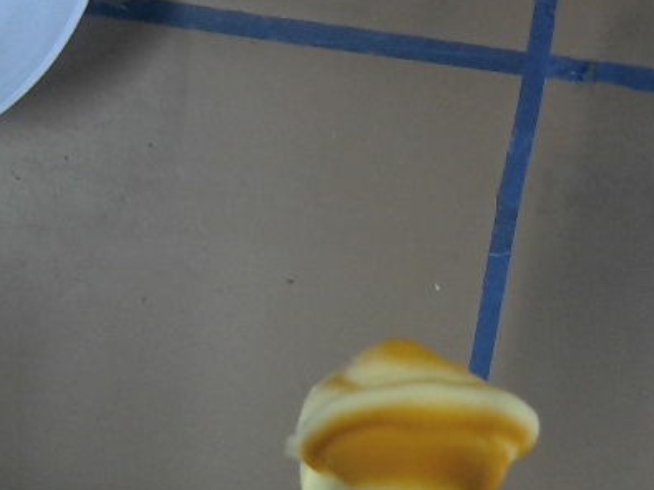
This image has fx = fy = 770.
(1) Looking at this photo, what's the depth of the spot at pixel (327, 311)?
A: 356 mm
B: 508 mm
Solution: A: 356 mm
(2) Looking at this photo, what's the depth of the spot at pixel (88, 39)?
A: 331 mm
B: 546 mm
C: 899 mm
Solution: A: 331 mm
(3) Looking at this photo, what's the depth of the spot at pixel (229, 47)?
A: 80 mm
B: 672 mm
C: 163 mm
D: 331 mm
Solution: D: 331 mm
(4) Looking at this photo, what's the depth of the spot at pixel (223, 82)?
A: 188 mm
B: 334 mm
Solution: B: 334 mm
